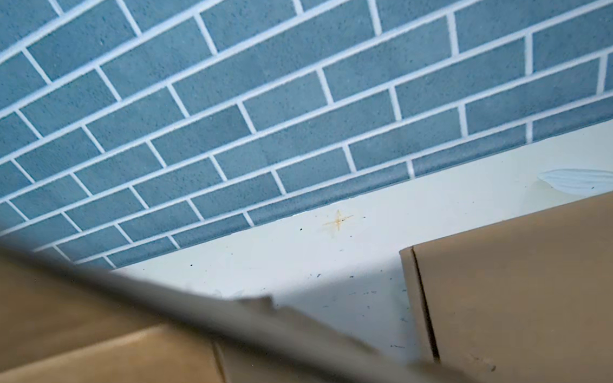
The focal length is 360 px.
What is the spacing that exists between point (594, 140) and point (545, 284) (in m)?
0.222

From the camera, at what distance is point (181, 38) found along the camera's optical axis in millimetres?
390

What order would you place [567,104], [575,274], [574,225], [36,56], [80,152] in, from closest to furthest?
[575,274], [574,225], [567,104], [36,56], [80,152]

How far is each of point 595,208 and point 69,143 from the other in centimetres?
52.7

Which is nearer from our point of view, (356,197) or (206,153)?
(356,197)

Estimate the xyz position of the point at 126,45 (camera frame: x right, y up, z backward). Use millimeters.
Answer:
(-180, 133, -399)

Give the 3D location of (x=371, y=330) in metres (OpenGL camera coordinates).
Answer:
(0.050, -0.101, -0.271)

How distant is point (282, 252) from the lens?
1.291ft

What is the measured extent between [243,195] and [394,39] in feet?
0.795

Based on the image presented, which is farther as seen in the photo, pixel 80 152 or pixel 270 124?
pixel 80 152

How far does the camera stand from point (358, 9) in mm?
361

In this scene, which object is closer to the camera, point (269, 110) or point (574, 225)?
point (574, 225)

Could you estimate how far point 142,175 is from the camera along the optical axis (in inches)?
18.89

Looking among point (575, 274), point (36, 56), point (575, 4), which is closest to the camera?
point (575, 274)

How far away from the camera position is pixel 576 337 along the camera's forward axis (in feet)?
0.524

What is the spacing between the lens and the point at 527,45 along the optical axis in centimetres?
36.2

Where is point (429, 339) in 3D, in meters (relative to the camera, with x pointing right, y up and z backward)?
(0.066, -0.075, -0.188)

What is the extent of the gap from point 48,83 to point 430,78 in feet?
1.342

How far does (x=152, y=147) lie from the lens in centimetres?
45.7

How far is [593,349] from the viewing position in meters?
0.153

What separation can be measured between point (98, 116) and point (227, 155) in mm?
151

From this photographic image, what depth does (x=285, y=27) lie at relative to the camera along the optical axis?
1.229 ft

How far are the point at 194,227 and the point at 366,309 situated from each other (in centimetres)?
31.2
